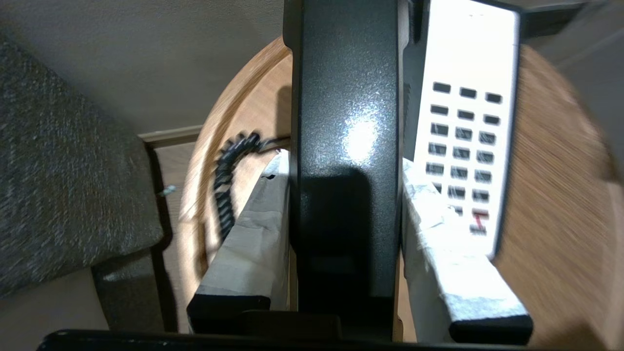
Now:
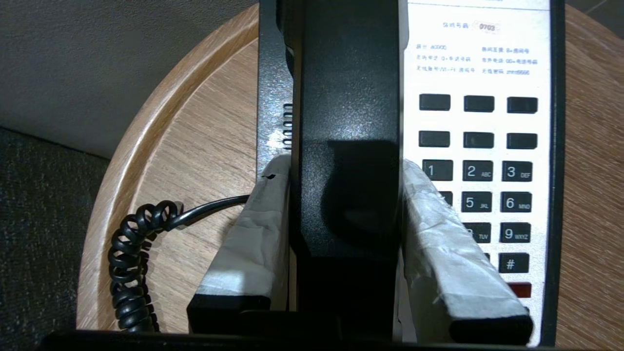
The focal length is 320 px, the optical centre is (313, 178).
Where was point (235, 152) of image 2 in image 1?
hidden
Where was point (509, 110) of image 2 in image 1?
[485, 99]
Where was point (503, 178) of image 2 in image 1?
[479, 141]
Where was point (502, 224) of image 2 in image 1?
[475, 170]
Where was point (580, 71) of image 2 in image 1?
[533, 91]
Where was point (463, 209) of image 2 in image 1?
[453, 156]
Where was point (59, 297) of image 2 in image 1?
[101, 231]
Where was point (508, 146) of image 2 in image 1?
[483, 121]
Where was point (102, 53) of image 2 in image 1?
[176, 34]
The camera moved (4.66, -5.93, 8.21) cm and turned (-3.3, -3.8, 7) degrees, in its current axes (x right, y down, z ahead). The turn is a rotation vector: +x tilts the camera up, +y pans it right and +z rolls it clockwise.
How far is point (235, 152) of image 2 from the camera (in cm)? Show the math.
Same point in image 1: hidden, so can't triangulate
Depth ~ 19.5 cm
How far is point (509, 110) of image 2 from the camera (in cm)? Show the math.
Same point in image 1: (485, 99)
Lens distortion: small
Without the rotation = (485, 99) rotated by (3.3, 3.8, -7) degrees = (504, 53)
Parallax in y = 53 - 110 = -57 px
Pixels from centre = 53 - 178 = -125 px
Depth = (focal length * move down - pixels from centre * move ahead) / parallax = (320 * (-5.93) - (-125) * 8.21) / (-57) = (-1897.6 - (-1026.25)) / (-57) = -871.35 / (-57) = 15.3 cm
